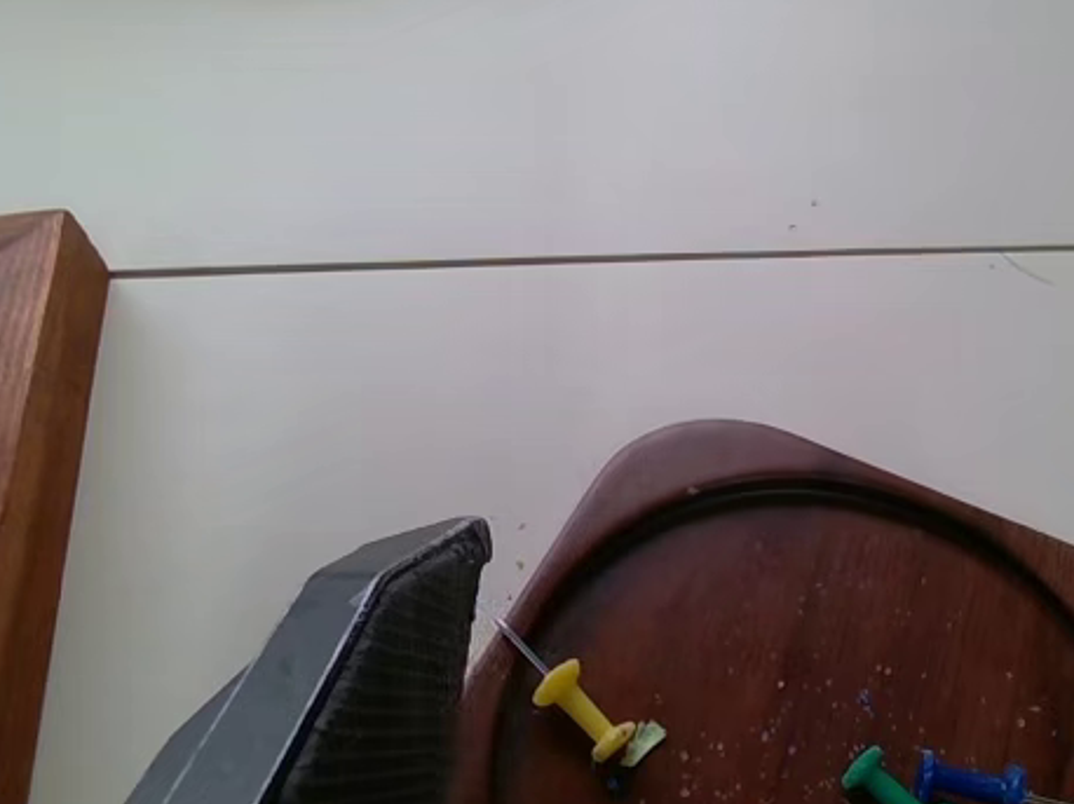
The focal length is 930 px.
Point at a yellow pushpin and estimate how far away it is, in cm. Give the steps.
Position in the image: (559, 687)
Edge pixels: (495, 622), (623, 749)
Size in the image = √((623 − 495)² + (749 − 622)²) = 180 px
Actual size ≈ 2.8 cm
Depth = focal length × actual size ÷ size in the image = 930 × 2.8 ÷ 180 = 14.5 cm
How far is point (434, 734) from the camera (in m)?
0.085
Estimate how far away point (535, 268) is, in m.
0.187
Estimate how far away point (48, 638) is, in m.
0.139
